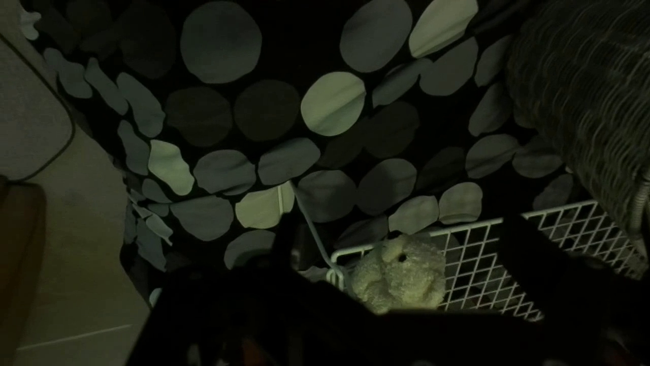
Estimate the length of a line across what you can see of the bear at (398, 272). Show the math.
Physical size ≈ 10.0 cm
Endpoints: (351, 277), (445, 268)
Size in the image = √((445 − 351)² + (277 − 268)²) = 94 px
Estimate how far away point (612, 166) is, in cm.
33.0
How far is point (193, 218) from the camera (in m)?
0.534
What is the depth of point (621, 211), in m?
0.334
